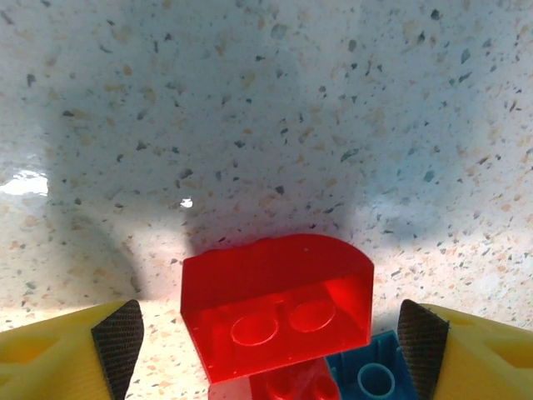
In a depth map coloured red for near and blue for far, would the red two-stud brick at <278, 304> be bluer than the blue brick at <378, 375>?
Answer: no
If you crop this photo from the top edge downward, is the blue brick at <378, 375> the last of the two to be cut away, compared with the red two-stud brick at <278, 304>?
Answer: yes
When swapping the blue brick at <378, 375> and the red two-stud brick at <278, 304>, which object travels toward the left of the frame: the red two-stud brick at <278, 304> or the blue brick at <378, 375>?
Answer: the blue brick
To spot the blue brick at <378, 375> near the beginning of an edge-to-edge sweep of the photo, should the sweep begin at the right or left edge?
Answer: right
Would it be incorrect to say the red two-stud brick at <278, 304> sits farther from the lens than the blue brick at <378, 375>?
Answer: yes
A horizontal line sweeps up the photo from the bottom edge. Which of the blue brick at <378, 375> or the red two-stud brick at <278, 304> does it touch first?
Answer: the blue brick
